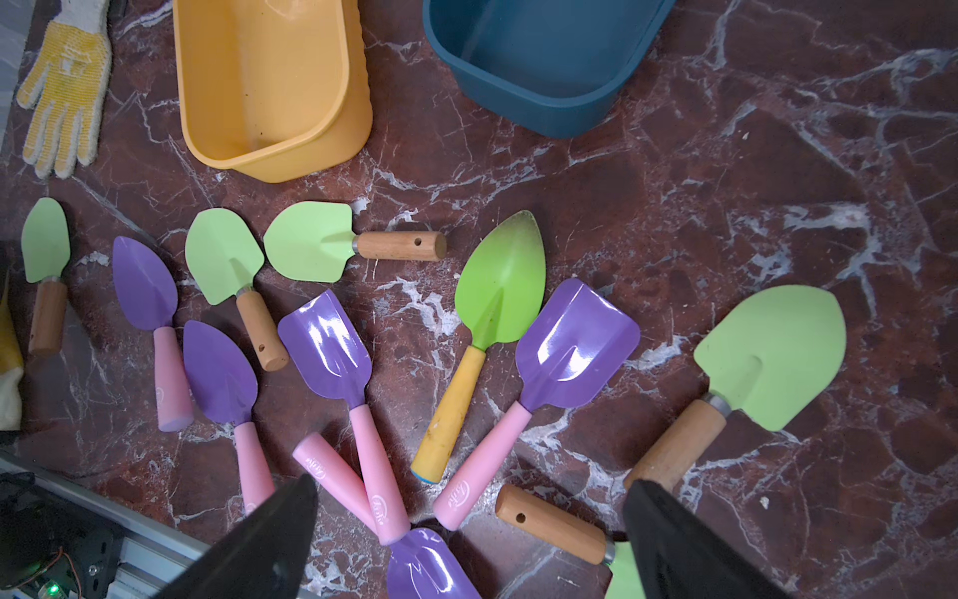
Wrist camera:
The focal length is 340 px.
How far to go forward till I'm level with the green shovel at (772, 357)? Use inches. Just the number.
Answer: 5.5
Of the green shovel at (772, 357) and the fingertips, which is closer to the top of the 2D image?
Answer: the green shovel at (772, 357)
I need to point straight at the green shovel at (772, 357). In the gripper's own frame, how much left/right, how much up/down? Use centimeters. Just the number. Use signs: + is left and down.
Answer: [-21.7, 5.4]
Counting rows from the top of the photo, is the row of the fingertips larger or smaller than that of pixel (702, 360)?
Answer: larger
